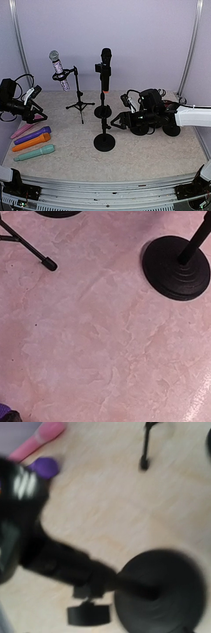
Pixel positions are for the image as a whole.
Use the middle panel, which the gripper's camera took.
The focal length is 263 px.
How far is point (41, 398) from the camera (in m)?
0.283
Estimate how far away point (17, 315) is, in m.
0.319
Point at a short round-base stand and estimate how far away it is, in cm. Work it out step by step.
Location: (177, 266)
Endpoints: (146, 246), (204, 290)
Size in the image = sqrt((204 - 146)**2 + (290 - 246)**2) = 73 px
Physical size ~ 11.4 cm
Distance = focal length * physical size / size in the image = 263 * 11.4 / 73 = 41.1 cm
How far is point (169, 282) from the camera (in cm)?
37.7
